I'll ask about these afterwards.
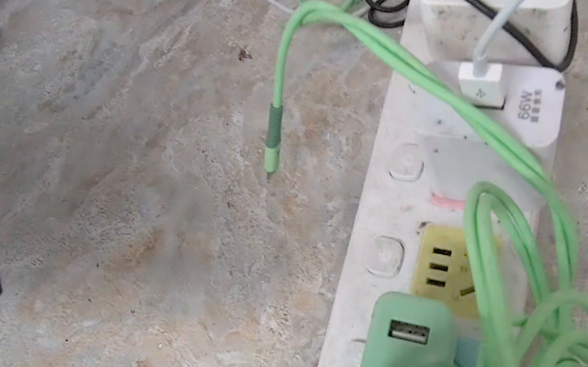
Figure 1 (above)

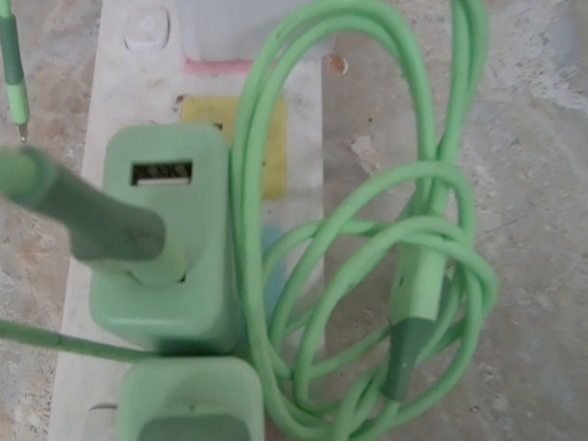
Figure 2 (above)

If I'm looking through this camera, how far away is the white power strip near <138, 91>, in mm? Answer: Estimated at 138 mm.
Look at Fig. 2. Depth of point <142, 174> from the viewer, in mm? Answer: Depth: 82 mm.
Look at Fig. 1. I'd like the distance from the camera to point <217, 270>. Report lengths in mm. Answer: I'd estimate 273 mm.
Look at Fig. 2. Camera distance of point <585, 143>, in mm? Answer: The camera is 187 mm from point <585, 143>.
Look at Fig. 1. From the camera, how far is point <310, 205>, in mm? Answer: About 265 mm.
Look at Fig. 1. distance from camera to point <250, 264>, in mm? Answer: Roughly 267 mm.
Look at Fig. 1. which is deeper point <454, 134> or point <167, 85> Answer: Point <167, 85>, it's more distant.
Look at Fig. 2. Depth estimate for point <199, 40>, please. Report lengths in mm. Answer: I'd say 133 mm.
